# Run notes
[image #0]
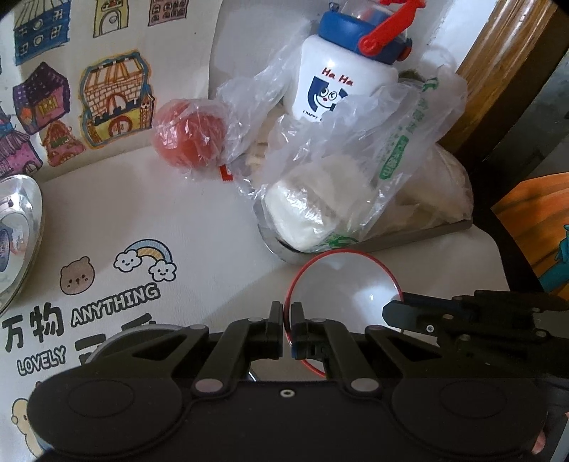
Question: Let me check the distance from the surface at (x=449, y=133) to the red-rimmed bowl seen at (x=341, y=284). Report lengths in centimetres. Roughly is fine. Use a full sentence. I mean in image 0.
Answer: The distance of the surface at (x=449, y=133) from the red-rimmed bowl seen at (x=341, y=284) is about 35 centimetres.

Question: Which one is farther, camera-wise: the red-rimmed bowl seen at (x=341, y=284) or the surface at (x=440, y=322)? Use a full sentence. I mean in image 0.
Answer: In terms of distance to the camera, between the red-rimmed bowl seen at (x=341, y=284) and the surface at (x=440, y=322) the larger belongs to the red-rimmed bowl seen at (x=341, y=284).

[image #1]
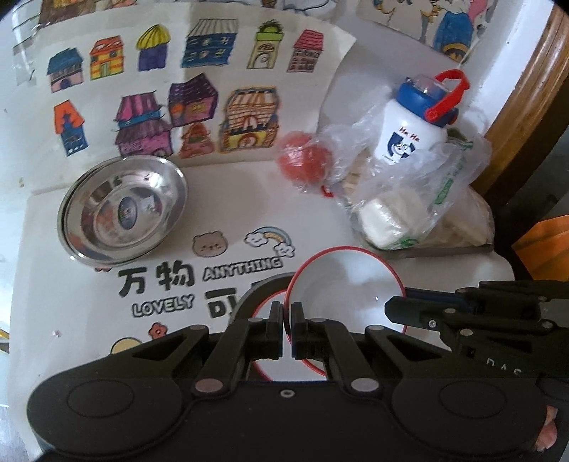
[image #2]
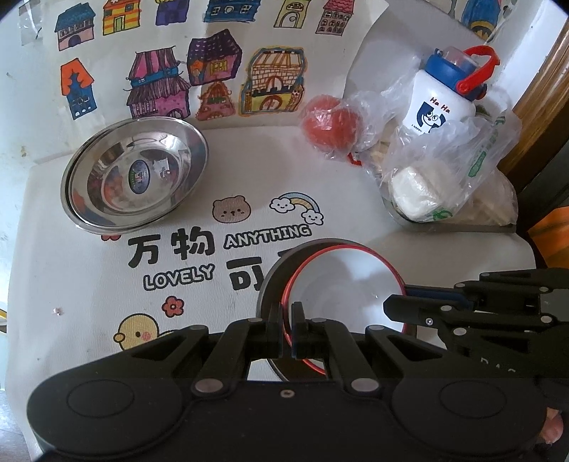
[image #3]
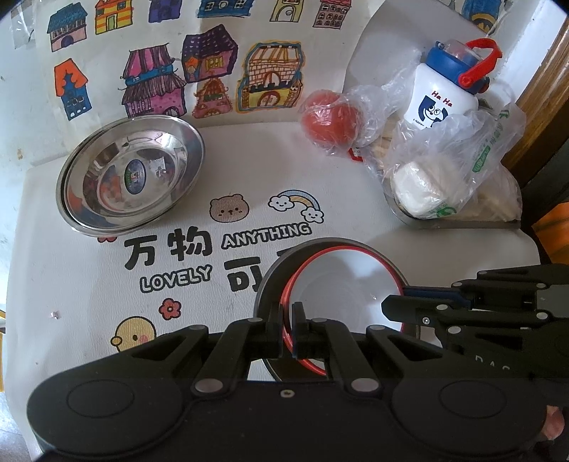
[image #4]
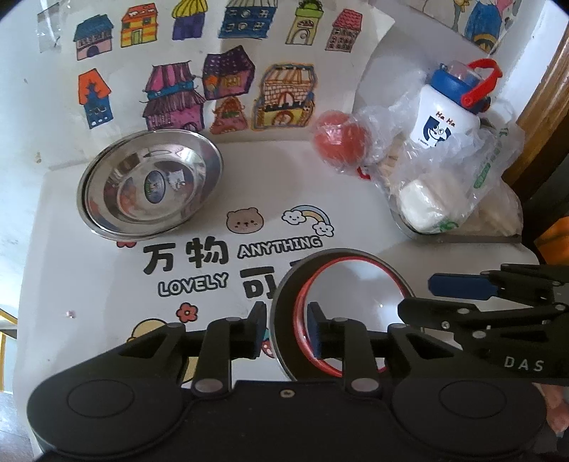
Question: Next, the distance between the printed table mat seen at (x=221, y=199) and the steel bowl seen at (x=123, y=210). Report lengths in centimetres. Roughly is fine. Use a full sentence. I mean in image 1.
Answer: The steel bowl seen at (x=123, y=210) lies at a distance from the printed table mat seen at (x=221, y=199) of about 13 centimetres.

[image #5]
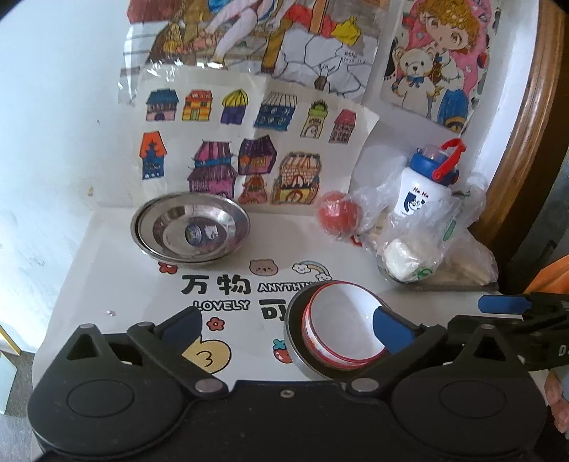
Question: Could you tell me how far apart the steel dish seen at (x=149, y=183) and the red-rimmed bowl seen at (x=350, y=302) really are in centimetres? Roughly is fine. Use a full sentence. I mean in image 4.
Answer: A string stretched from the steel dish seen at (x=149, y=183) to the red-rimmed bowl seen at (x=350, y=302) would measure 24 centimetres.

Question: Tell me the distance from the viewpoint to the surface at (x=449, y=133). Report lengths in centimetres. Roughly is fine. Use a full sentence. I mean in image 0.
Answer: The picture puts the surface at (x=449, y=133) at a depth of 35 centimetres.

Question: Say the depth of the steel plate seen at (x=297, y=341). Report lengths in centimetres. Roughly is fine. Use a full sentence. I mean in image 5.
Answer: The steel plate seen at (x=297, y=341) appears at a camera distance of 22 centimetres.

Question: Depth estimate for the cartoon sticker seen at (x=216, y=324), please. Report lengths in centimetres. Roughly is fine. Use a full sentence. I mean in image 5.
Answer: Relative to the camera, the cartoon sticker seen at (x=216, y=324) sits at a depth of 27 centimetres.

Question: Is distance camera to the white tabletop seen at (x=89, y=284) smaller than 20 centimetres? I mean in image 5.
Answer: No.

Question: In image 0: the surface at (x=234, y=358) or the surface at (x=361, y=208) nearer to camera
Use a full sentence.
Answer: Out of the surface at (x=234, y=358) and the surface at (x=361, y=208), closest to the camera is the surface at (x=234, y=358).

